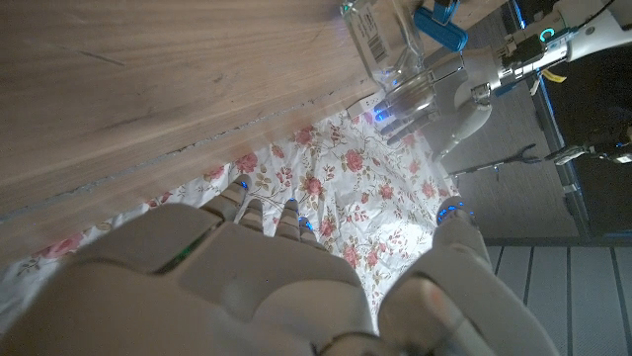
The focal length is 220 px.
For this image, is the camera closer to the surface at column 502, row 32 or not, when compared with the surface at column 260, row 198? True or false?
False.
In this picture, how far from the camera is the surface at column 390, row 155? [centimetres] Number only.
97.2
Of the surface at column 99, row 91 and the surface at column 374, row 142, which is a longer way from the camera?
surface at column 374, row 142
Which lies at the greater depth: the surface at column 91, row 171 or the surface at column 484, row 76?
surface at column 484, row 76
